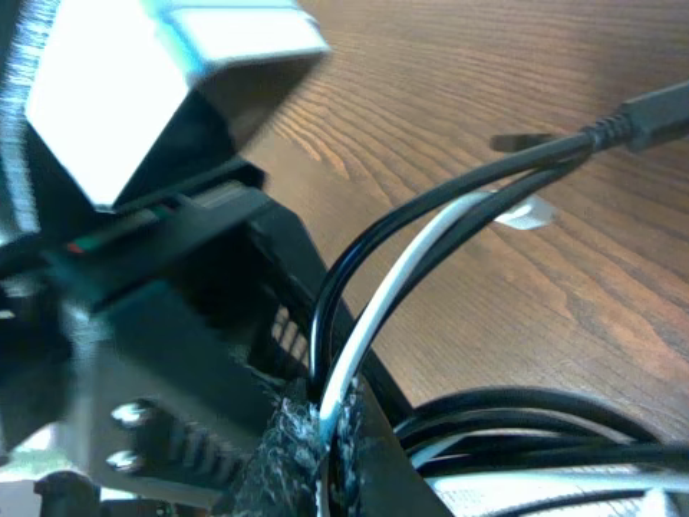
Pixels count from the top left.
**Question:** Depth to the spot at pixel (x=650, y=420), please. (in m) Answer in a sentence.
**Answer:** In this image, the depth of the spot at pixel (x=650, y=420) is roughly 0.225 m.

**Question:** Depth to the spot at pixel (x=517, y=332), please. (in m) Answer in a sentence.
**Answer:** In this image, the depth of the spot at pixel (x=517, y=332) is roughly 0.285 m.

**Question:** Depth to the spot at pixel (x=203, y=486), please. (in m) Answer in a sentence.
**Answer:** In this image, the depth of the spot at pixel (x=203, y=486) is roughly 0.117 m.

